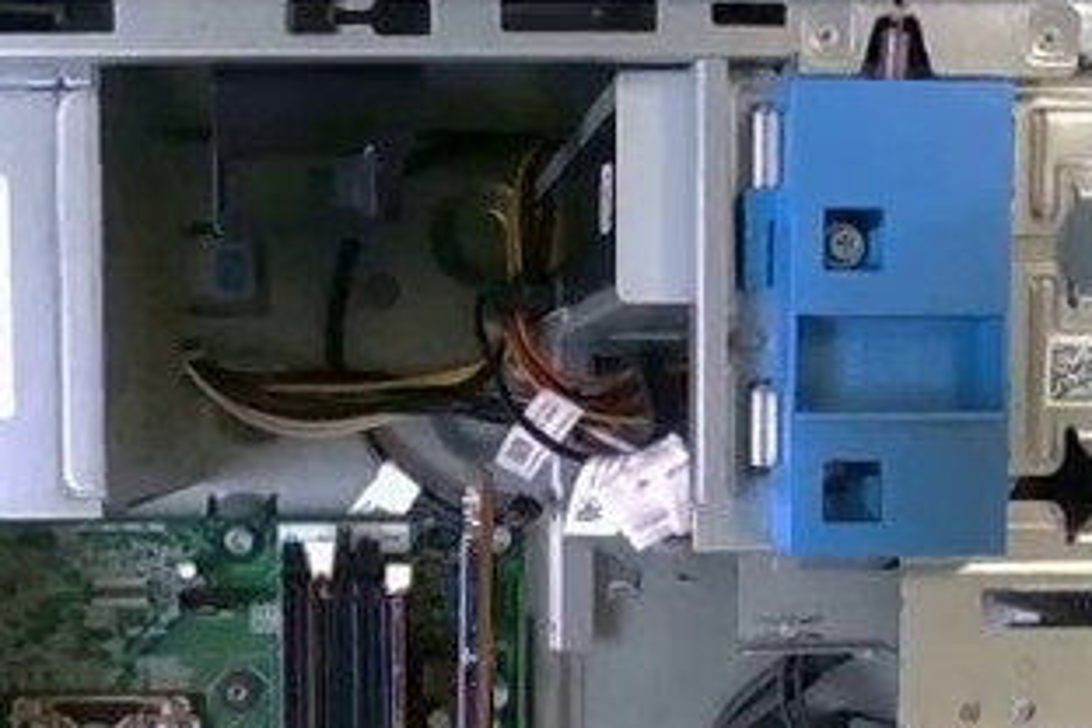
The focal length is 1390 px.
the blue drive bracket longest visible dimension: 8 cm
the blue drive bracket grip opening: 4 cm
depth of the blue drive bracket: 24 cm
